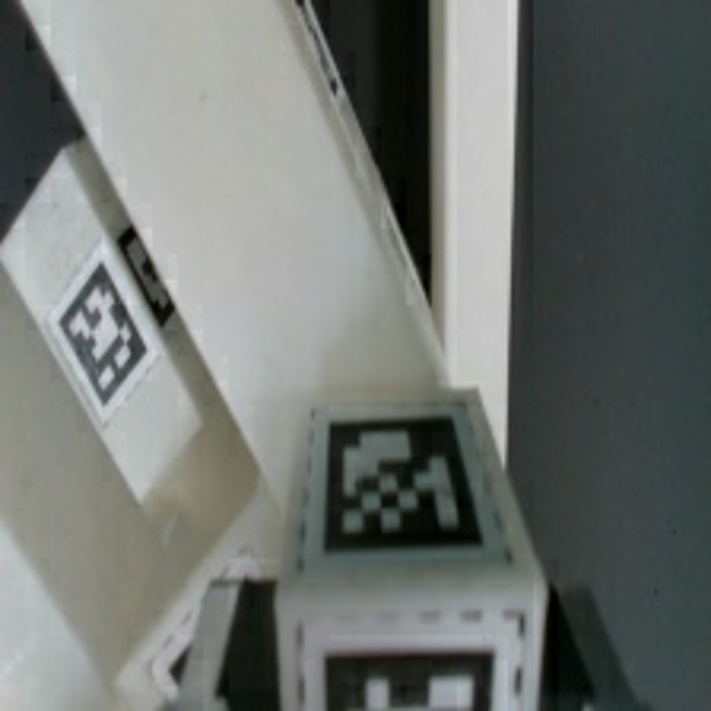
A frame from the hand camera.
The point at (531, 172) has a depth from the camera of 0.178 metres.
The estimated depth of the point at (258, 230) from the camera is 0.099 metres.
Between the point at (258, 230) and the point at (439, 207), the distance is 0.070 metres.
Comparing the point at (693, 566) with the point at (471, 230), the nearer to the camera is the point at (471, 230).
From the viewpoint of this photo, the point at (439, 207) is 0.152 metres away.
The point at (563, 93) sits 0.173 metres from the camera.
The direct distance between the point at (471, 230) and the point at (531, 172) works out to 0.042 metres.
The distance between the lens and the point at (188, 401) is 0.159 metres.
